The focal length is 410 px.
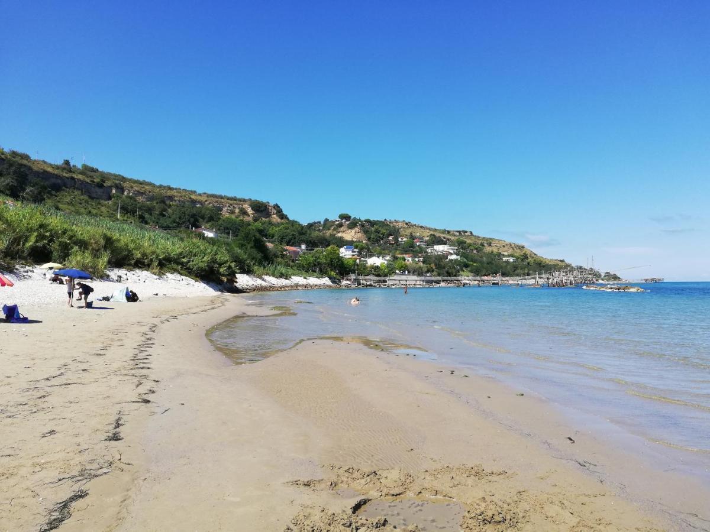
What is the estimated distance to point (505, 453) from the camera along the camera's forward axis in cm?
539

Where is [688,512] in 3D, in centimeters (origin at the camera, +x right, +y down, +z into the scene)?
(331, 245, 407)

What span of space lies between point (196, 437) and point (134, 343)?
23.0 ft

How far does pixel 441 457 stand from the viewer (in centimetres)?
515

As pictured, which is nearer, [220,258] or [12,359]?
[12,359]

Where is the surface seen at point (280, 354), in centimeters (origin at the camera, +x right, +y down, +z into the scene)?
(-212, 254, 1169)

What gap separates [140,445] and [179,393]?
2331mm

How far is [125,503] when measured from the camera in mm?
3529

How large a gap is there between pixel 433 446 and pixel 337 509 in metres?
2.15

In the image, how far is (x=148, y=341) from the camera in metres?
11.6

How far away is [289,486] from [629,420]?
5.94m

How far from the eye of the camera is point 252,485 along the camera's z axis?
4105 mm

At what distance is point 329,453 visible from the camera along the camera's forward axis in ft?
16.7

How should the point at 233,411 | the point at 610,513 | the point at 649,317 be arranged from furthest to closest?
the point at 649,317, the point at 233,411, the point at 610,513

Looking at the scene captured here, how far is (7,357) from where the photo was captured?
308 inches

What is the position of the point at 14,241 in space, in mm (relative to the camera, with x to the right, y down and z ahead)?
(-19476, -1404, 23438)

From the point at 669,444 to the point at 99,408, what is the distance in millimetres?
8055

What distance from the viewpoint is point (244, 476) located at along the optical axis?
429cm

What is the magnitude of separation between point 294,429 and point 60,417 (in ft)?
9.79

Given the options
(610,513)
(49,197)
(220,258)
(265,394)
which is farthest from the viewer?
(49,197)

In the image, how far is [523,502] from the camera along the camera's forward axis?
4094mm

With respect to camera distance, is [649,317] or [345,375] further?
[649,317]

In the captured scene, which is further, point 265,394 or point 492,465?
point 265,394
